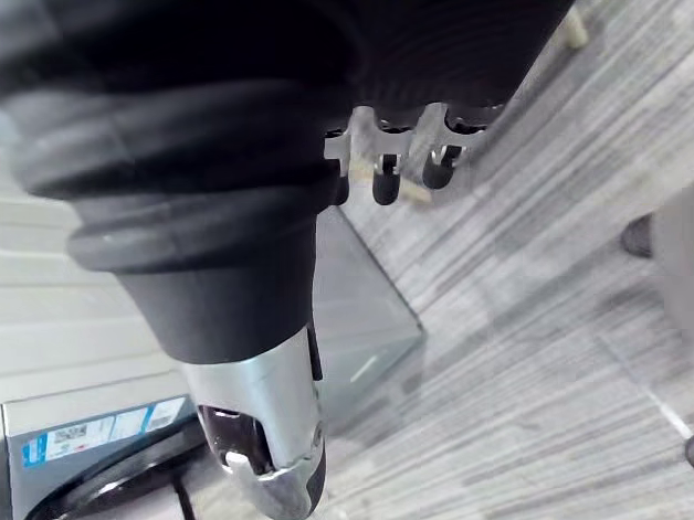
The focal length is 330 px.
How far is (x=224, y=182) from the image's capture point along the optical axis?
5.2 centimetres

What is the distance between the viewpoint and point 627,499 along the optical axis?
50.6 centimetres

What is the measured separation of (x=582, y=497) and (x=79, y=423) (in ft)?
2.368

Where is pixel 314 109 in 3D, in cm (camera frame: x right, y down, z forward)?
(-0.6, -2.8, 6.4)

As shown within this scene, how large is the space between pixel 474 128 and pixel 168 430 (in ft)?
1.435

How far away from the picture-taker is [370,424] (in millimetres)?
855

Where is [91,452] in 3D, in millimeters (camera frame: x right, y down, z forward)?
(-265, 200, 332)

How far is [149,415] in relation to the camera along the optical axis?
1.112ft

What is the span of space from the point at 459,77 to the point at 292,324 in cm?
7.0

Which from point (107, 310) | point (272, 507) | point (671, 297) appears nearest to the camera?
point (272, 507)

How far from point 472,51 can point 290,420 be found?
0.097 metres

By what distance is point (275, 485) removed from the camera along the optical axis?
87mm

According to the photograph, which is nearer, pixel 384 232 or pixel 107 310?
pixel 107 310

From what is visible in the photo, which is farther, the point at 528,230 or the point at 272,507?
the point at 528,230

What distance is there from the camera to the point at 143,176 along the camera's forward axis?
0.049m

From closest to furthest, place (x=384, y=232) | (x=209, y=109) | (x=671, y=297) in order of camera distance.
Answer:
(x=209, y=109) < (x=671, y=297) < (x=384, y=232)

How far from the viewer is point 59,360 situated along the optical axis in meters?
0.294

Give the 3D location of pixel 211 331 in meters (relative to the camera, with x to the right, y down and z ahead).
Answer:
(-0.027, 0.014, 0.065)

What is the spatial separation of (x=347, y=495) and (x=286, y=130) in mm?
1087

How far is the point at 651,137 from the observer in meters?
0.503

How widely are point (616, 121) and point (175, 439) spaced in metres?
0.764

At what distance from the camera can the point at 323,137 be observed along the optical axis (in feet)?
0.232

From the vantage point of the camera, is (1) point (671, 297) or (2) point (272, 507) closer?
(2) point (272, 507)
